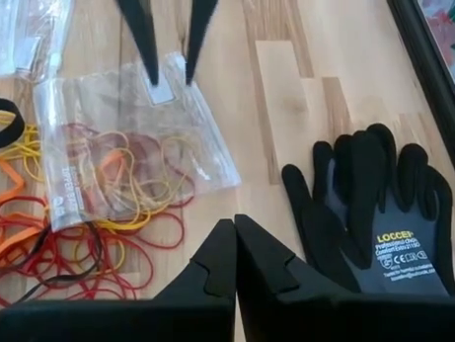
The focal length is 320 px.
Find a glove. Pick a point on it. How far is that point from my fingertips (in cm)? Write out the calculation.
Where the fingertips would meet: pixel (233, 232), depth ≈ 10.9 cm
Glove: pixel (374, 215), depth ≈ 27.6 cm
Ahead = object depth - fingertip depth = 27.6 - 10.9 = 16.7 cm
Right of the fingertips ≈ 13.9 cm
Down from the fingertips ≈ 1.4 cm
Straight-line distance = √(ahead² + right² + down²) = √(16.7² + 13.9² + 1.4²) = 21.8 cm
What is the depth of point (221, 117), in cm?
32.0
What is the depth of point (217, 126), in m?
0.316
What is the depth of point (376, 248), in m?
0.270
